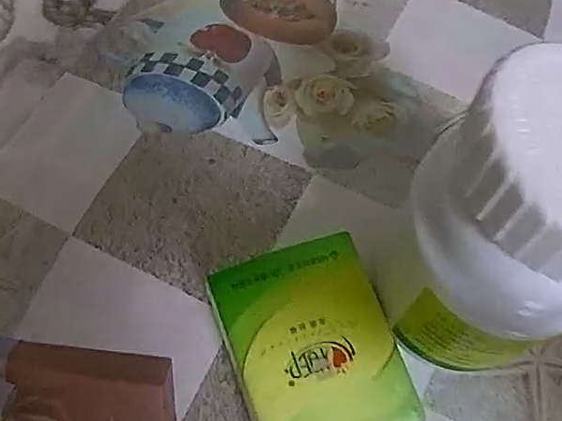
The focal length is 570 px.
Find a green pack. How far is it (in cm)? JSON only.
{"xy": [315, 366], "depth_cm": 15.8}
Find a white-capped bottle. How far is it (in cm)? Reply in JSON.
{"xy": [537, 217], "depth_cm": 9.3}
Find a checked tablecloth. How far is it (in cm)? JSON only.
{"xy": [490, 25], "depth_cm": 24.0}
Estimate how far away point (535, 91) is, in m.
0.10
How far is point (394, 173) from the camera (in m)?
0.21
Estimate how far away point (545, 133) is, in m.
0.10
